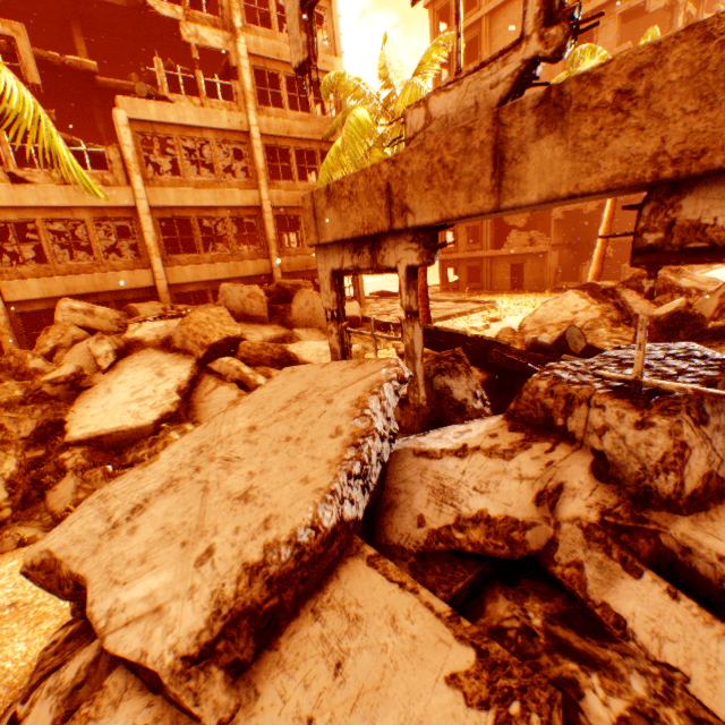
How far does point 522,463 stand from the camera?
2703 millimetres

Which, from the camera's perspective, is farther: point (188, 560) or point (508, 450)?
point (508, 450)

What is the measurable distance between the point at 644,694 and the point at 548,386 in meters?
1.81

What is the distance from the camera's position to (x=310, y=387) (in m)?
3.62

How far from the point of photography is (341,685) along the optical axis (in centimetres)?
180

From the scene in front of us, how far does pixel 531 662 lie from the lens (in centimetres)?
202

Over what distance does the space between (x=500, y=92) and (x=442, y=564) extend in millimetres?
3402

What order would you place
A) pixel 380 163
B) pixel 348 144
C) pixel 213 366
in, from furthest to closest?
pixel 348 144
pixel 213 366
pixel 380 163

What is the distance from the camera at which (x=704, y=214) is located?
190 centimetres

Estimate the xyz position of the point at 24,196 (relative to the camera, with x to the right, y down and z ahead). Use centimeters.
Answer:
(-1123, -551, 1204)

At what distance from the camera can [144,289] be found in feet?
47.8

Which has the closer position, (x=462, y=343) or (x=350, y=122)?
(x=462, y=343)

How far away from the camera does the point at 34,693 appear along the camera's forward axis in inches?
111

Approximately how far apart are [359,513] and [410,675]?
96cm

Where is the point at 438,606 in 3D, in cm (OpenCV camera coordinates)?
(43, 137, 204)

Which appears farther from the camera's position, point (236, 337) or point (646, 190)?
point (236, 337)

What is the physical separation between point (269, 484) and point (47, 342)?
12.6m

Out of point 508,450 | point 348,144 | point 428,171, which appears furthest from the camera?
point 348,144

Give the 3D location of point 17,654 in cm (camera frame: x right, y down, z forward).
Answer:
(-329, 278, 346)

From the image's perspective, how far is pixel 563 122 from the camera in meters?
2.23

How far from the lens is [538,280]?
2583cm

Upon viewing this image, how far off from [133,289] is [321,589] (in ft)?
51.3

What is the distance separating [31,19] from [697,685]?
28535 millimetres
